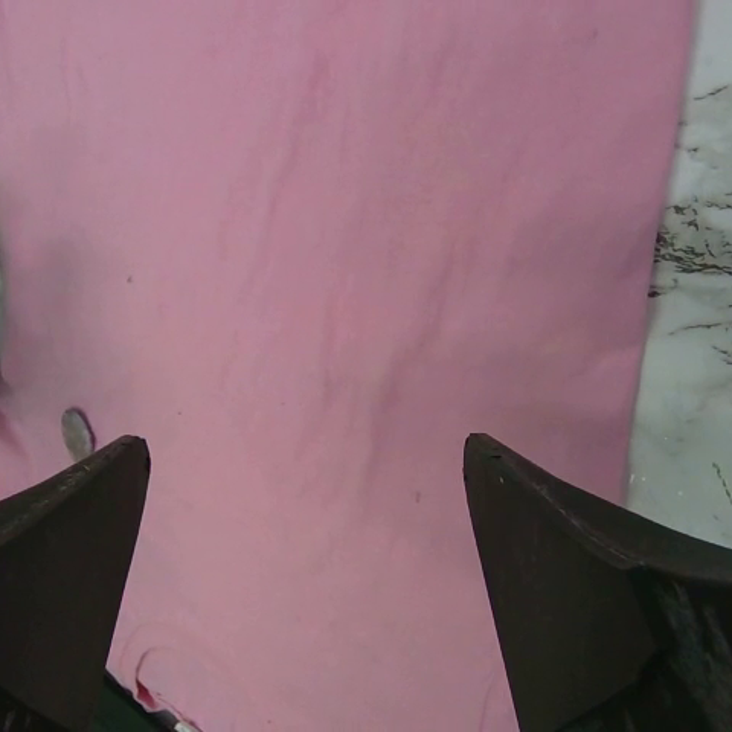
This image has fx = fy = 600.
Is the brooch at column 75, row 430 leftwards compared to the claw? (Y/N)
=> Y
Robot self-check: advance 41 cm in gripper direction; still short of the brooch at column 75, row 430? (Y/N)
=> N
